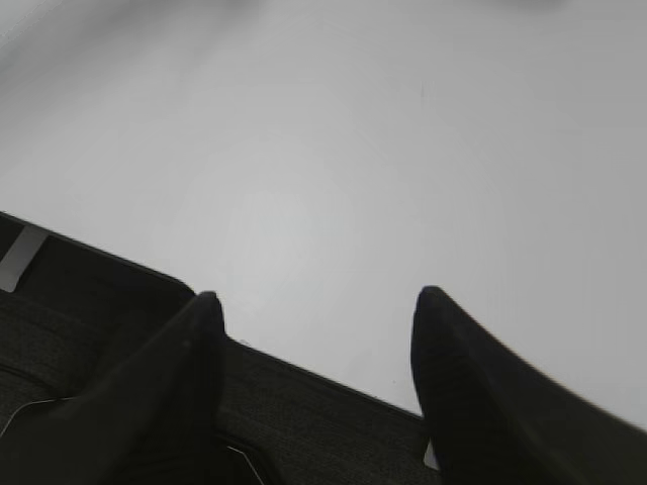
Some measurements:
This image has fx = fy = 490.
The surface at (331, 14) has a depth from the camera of 434 mm.
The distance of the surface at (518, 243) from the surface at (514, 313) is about 50 mm.
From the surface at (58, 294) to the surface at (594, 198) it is 1023 mm.
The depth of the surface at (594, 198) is 352 mm.
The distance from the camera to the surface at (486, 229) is 343 mm.
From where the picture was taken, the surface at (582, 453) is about 60 mm away.
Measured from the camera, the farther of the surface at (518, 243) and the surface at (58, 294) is the surface at (58, 294).
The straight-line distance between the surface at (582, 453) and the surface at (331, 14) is 429 mm.
